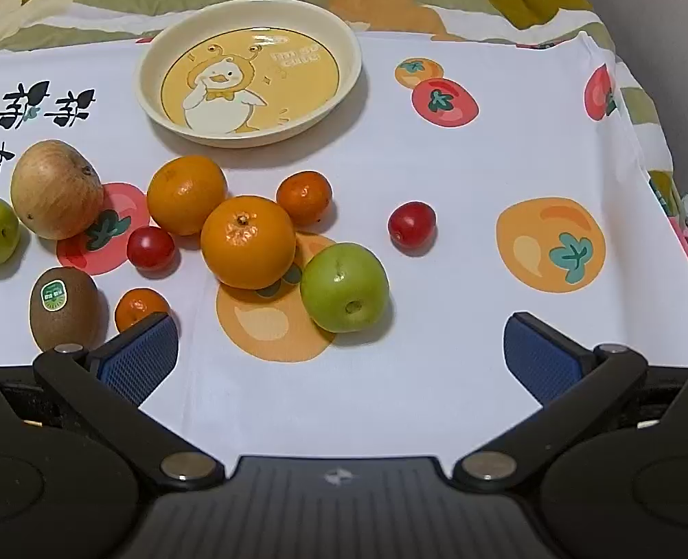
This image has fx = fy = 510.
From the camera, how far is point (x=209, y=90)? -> 0.417 m
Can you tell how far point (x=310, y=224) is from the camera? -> 0.359 m
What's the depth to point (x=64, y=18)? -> 0.767 m
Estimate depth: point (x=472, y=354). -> 0.316 m
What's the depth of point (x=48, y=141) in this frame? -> 0.311 m
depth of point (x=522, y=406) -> 0.299 m
